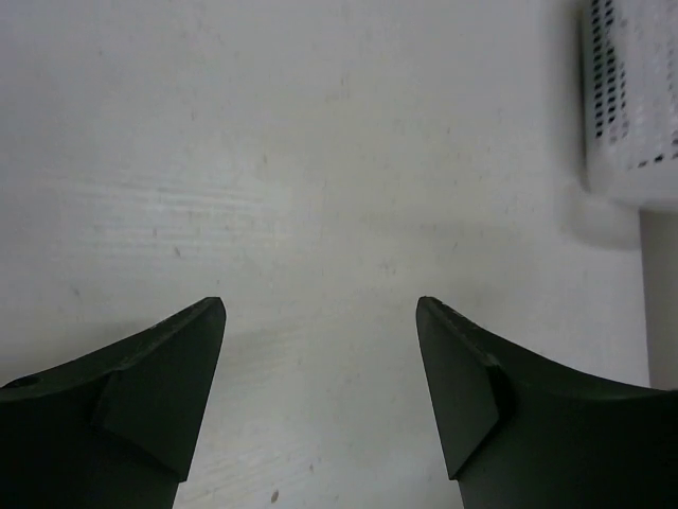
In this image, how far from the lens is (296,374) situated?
8.85 inches

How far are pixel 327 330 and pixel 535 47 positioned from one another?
1.189 feet

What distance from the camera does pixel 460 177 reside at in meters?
0.320

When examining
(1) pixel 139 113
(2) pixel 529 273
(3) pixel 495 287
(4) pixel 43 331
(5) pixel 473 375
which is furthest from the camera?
(2) pixel 529 273

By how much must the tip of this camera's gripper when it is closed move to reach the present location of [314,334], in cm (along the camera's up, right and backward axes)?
(-2.5, -0.5, -8.3)

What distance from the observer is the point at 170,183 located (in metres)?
0.189

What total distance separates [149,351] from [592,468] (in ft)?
0.280

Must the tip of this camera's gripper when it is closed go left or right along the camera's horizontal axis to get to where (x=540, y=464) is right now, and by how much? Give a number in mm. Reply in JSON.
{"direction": "right", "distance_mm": 37}

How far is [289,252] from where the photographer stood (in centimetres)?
22.6

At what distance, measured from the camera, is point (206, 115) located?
20.1 centimetres

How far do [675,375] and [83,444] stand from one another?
2.416 feet

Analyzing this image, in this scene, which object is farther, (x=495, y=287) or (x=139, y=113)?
(x=495, y=287)

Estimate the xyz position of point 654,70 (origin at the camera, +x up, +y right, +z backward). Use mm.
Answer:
(194, 330, -418)

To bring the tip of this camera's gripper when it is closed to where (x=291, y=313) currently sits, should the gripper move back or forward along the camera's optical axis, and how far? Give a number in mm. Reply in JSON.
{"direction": "forward", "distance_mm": 75}

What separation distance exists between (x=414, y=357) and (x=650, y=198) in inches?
14.46

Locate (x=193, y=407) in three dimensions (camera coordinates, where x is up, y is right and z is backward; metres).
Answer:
(-0.043, -0.040, -0.119)

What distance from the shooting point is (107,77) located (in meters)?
0.175

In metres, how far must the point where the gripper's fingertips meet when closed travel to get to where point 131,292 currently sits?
0.086

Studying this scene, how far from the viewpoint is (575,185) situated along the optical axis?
1.452 ft

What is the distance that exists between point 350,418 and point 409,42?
0.843 ft

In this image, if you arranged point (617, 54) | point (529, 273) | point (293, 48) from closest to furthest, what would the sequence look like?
point (293, 48)
point (529, 273)
point (617, 54)

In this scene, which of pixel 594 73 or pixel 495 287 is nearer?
pixel 495 287

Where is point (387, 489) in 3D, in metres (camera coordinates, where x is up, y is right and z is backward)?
(-0.146, 0.036, -0.262)

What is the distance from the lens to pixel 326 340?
23.8 centimetres

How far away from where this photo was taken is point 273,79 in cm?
22.4

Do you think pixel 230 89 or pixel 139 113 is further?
pixel 230 89

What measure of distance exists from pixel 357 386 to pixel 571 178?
1.131ft
